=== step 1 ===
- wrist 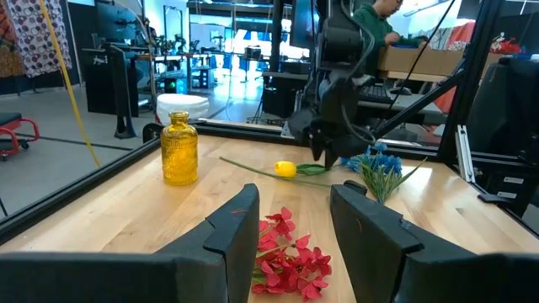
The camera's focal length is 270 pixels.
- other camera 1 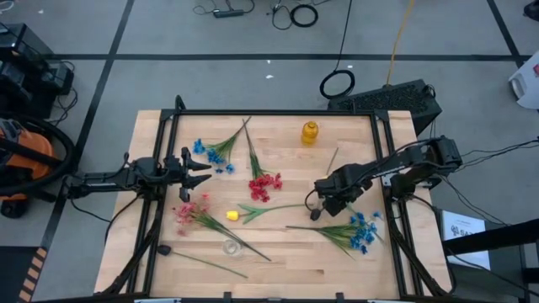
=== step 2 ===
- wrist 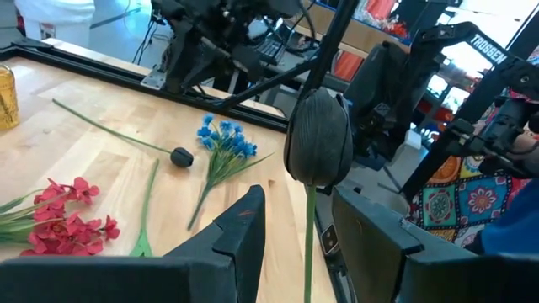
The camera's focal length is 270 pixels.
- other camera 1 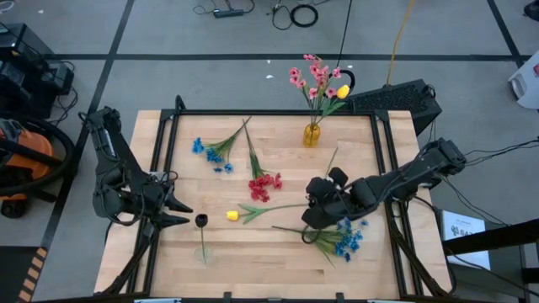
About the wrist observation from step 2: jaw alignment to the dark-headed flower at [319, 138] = right 11 mm, up 20 mm
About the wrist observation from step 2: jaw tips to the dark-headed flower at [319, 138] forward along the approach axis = 21 mm
